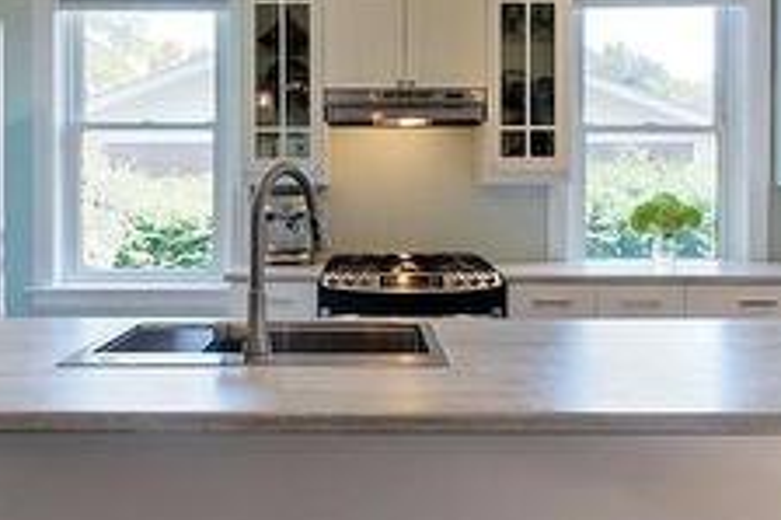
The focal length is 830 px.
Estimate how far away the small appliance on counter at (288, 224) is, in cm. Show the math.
Opposite edges: (290, 191), (290, 265)
Actual span: about 34.6 cm
Span in pixels = 265 - 191 = 74 px
Depth = focal length * actual span / span in pixels = 830 * 34.6 / 74 = 388.1 cm
